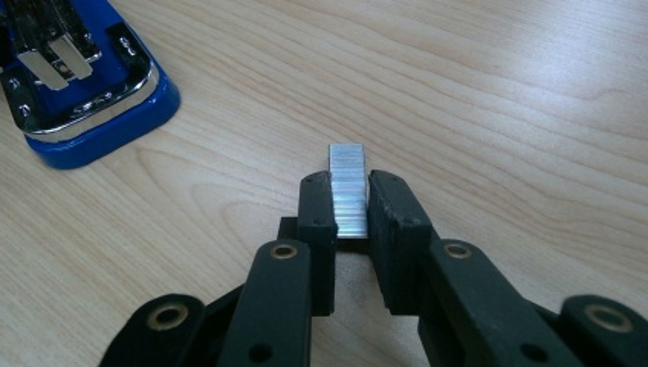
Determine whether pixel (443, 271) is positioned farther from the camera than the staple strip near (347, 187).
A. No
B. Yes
A. No
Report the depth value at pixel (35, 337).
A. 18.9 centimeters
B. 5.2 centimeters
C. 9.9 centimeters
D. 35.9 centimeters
C. 9.9 centimeters
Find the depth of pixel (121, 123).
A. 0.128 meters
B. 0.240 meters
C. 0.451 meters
A. 0.128 meters
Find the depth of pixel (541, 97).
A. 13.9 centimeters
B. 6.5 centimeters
A. 13.9 centimeters
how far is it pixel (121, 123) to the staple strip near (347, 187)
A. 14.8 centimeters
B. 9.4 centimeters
B. 9.4 centimeters
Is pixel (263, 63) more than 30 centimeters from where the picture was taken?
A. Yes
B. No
B. No
